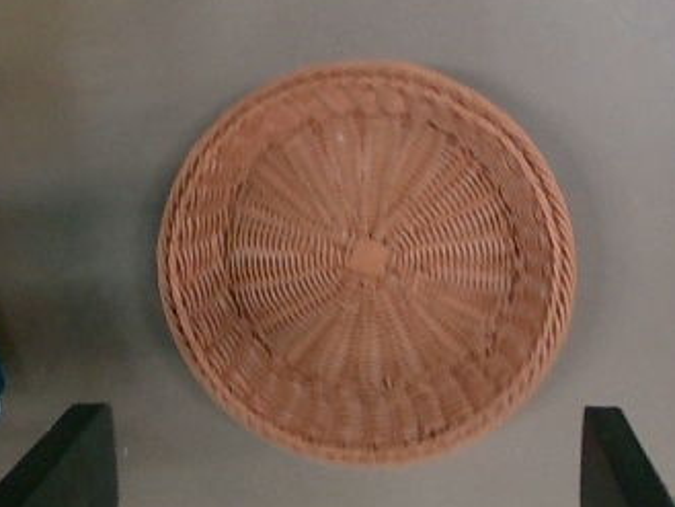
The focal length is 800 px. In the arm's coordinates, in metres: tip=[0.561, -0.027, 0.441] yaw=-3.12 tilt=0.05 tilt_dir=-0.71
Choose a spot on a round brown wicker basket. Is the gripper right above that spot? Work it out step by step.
Round brown wicker basket: pixel (370, 265)
Spot straight below the gripper: (417, 159)
Offset right in the picture ≈ -0.036 m
Offset up in the picture ≈ -0.079 m
Picture right, in the arm's axes = (cos(yaw), sin(yaw)) = (cos(-3.12), sin(-3.12)) = (-1.000, -0.022)
Picture up, in the arm's axes = (-sin(yaw), cos(yaw)) = (0.022, -1.000)
Move = offset right · picture right + offset up · picture up = -0.036 · (-1.000, -0.022) + (-0.079) · (0.022, -1.000) = (0.034, 0.080) m
Target = tip + move = (0.561, -0.027) + (0.034, 0.080) = (0.595, 0.053) m
Distance to move = √(0.034² + 0.080²) = 0.087 m
Lined up (within 0.02 m)? 0.087 ≥ 0.02, so no
